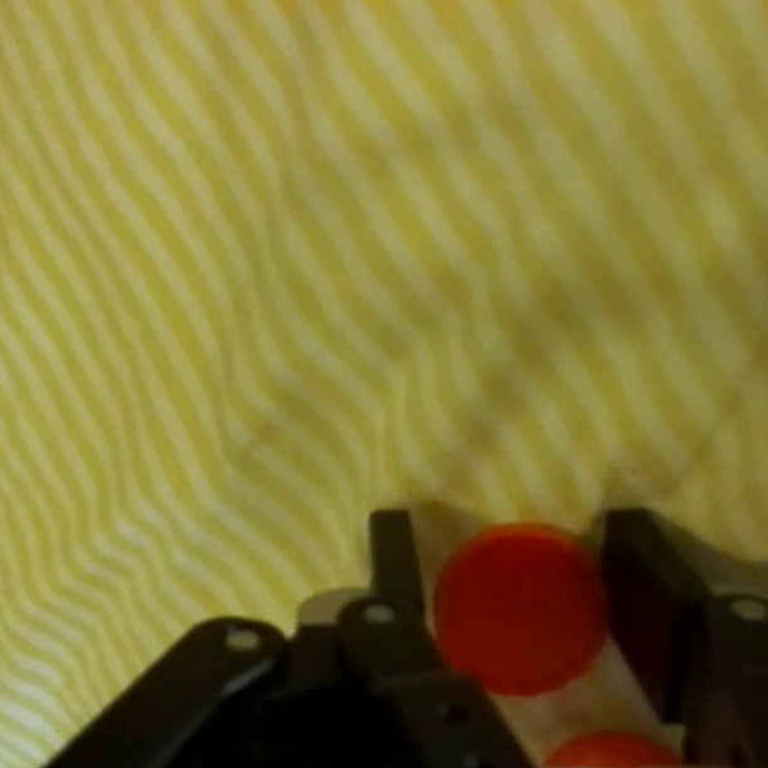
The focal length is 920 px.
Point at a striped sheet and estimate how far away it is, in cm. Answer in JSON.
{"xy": [211, 276], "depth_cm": 18.9}
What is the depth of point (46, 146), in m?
0.21
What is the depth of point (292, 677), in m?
0.12
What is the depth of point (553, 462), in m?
0.16
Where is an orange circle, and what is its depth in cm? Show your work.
Position in the image: (522, 595)
Edges: (521, 525), (521, 694)
Span in the image = 694 - 525 = 169 px
True span ≈ 2.9 cm
Distance from the camera = focal length · true span / span in the image = 920 · 2.9 / 169 = 15.8 cm
